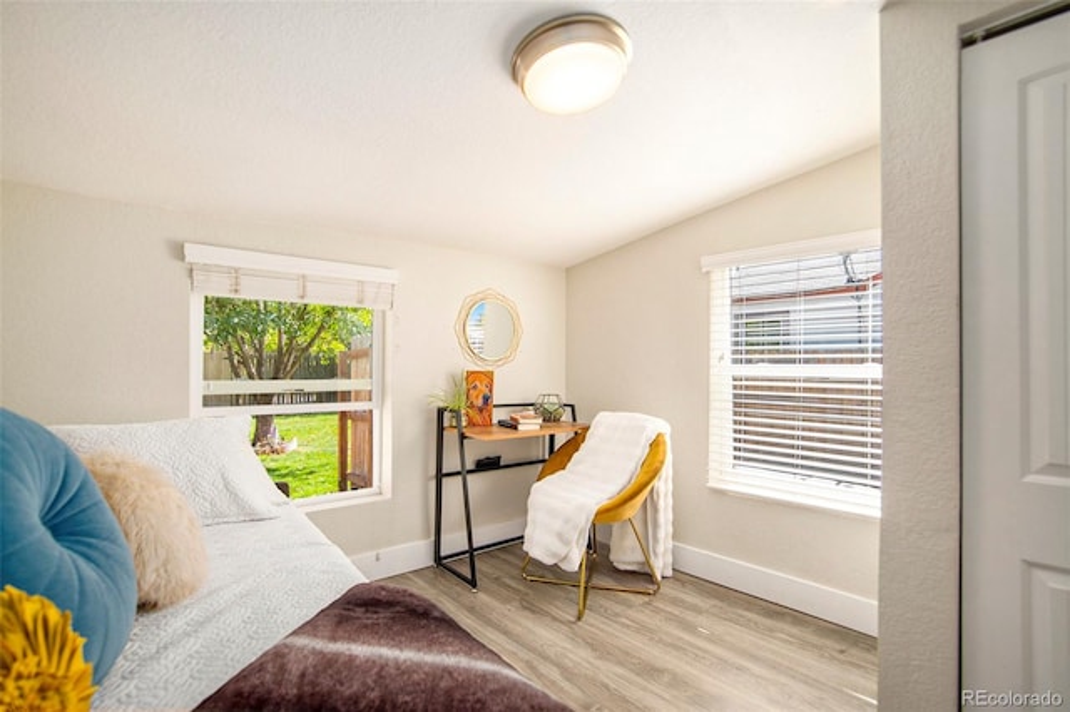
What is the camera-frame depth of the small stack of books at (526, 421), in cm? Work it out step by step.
Edge pixels: (510, 421), (542, 420)
True span parallel to the image plane ≈ 20.3 cm
Span in the image = √((542 − 510)² + (421 − 420)²) = 32 px
Focal length ≈ 490 px
Depth = focal length × true span / span in the image = 490 × 20.3 / 32 = 310.8 cm
